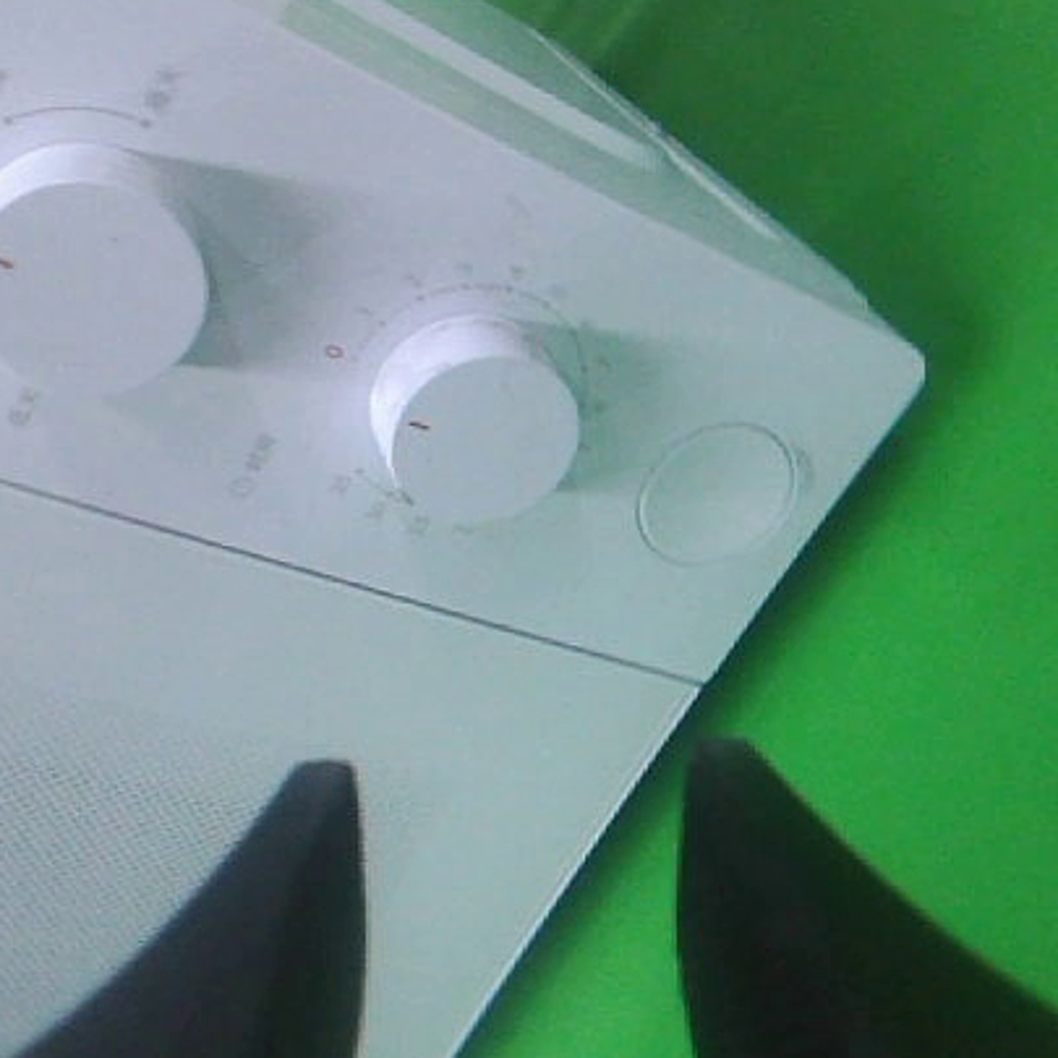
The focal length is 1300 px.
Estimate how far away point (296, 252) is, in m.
0.22
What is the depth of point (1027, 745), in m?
0.24
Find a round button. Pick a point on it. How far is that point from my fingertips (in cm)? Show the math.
Where the fingertips would meet: pixel (495, 843), depth: about 12.0 cm
Round button: pixel (717, 492), depth: about 26.8 cm
Forward = object depth - fingertip depth = 26.8 - 12.0 = 14.8 cm
Right of the fingertips: about 4.6 cm
Down from the fingertips: about -3.4 cm
Distance = sqrt(forward^2 + right^2 + down^2) = sqrt(14.8^2 + 4.6^2 + (-3.4)^2) = 15.9 cm
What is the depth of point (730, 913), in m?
0.09
